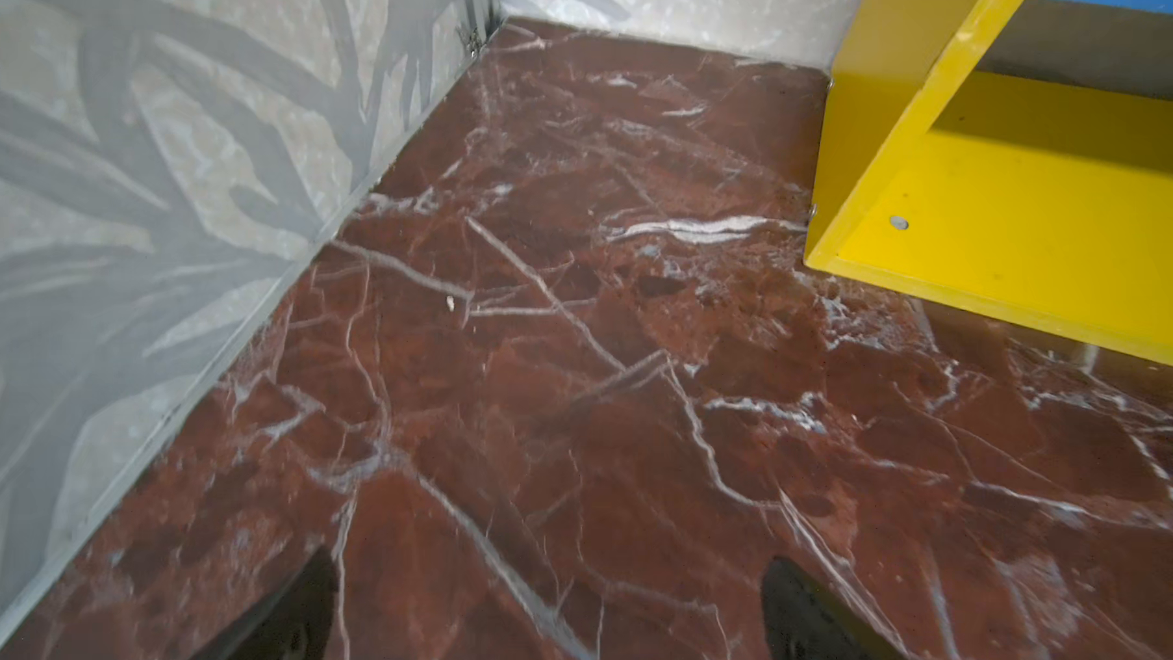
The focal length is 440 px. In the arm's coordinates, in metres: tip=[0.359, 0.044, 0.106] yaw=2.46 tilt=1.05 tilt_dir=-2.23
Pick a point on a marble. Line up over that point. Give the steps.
Marble: at (556, 397)
Going straight down, the gripper lands at: (558, 610)
Gap right in the image: about 0.001 m
Gap up in the image: about 0.087 m
Image right, in the arm's axes = (cos(yaw), sin(yaw)) = (cos(2.46), sin(2.46)) = (-0.777, 0.630)
Image up, in the arm's axes = (-sin(yaw), cos(yaw)) = (-0.630, -0.777)
Move = gap right * image right + gap up * image up = 0.001 * (-0.777, 0.630) + 0.087 * (-0.630, -0.777) = (-0.056, -0.067) m
Target = tip + move = (0.359, 0.044) + (-0.056, -0.067) = (0.303, -0.023) m
Distance to move = sqrt((-0.056)^2 + (-0.067)^2) = 0.087 m
Lined up to begin with (within 0.02 m)? 0.087 >= 0.02, so no
